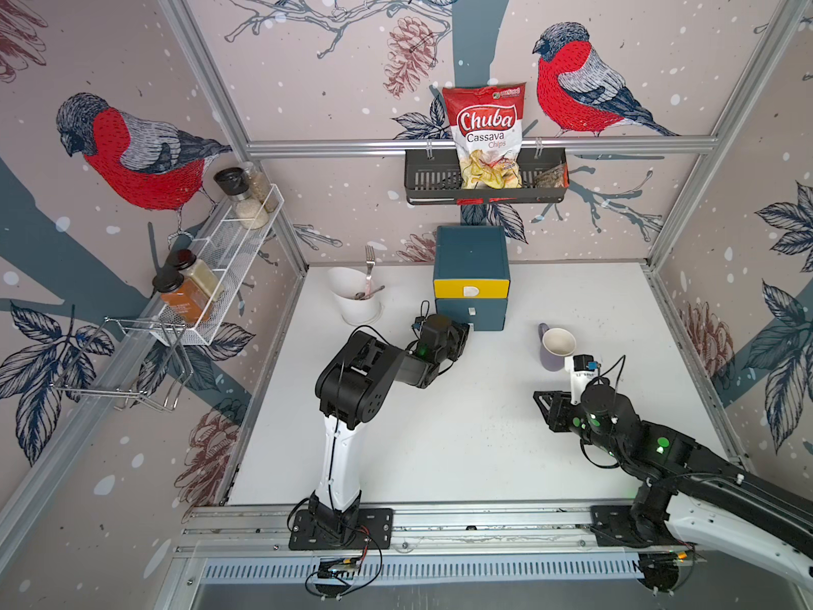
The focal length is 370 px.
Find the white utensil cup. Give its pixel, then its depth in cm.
(365, 308), 102.6 cm
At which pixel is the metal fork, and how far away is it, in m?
(371, 255), 1.046 m
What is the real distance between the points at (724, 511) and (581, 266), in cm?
84.0
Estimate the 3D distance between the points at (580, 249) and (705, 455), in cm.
80.7
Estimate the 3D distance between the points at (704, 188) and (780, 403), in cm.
57.2
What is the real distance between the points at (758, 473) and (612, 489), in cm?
36.2
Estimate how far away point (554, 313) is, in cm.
109.7
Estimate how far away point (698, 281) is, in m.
1.096
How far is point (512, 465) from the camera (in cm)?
83.3
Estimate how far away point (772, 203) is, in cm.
78.9
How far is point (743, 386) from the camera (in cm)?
89.7
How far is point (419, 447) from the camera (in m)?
0.863
